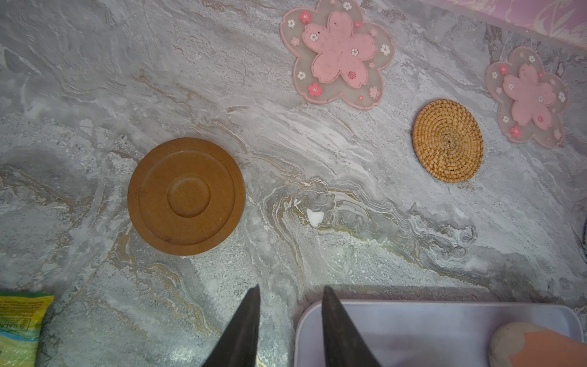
From the wrist camera's view, on which side of the gripper, right or left, could another object sit without sharing the woven rattan disc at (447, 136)'s side?
Left
Of the two upright gridlines in a rule-of-thirds overlay, which one, left or right, is closer to the wooden coaster at (186, 186)?
Left
Pulling the woven rattan disc to centre it in the picture: is the leading edge its left or right side?
Left
